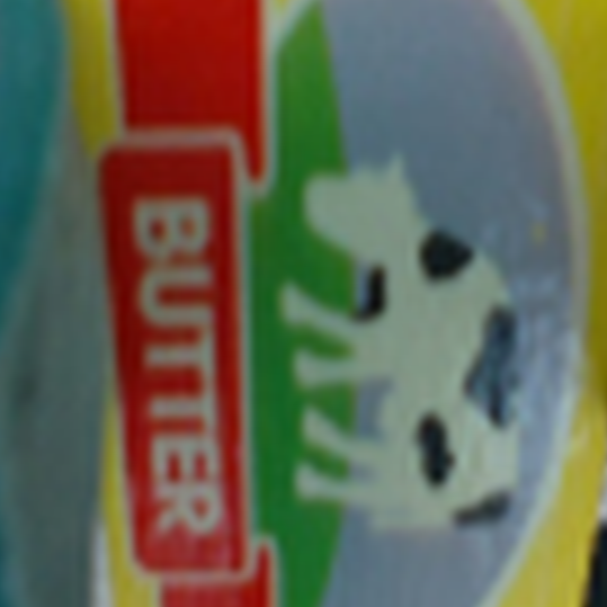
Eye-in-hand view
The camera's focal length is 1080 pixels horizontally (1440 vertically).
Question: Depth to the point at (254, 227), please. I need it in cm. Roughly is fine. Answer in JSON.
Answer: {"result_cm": 8}

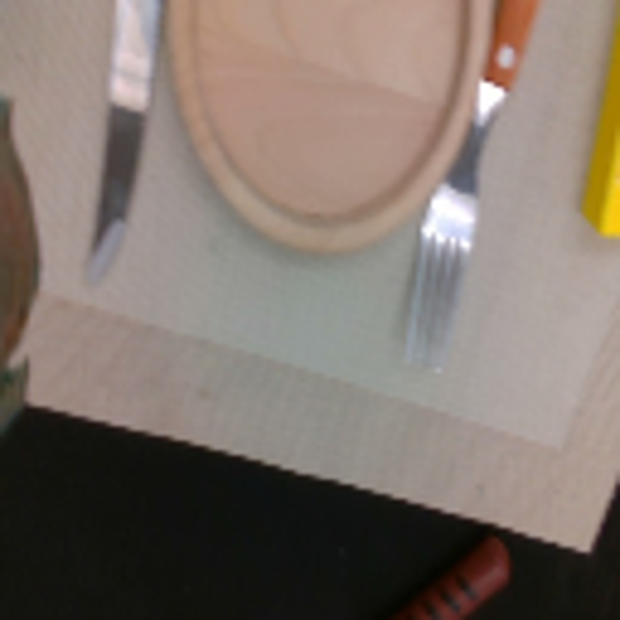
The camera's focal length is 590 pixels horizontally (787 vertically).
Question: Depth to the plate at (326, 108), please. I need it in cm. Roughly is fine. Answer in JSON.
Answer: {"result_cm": 26}

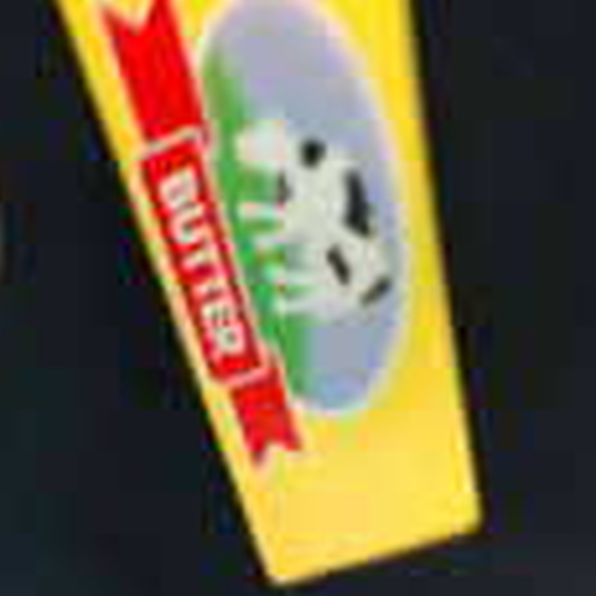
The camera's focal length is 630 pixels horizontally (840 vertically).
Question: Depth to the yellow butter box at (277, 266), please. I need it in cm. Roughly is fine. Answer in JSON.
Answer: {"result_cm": 8}

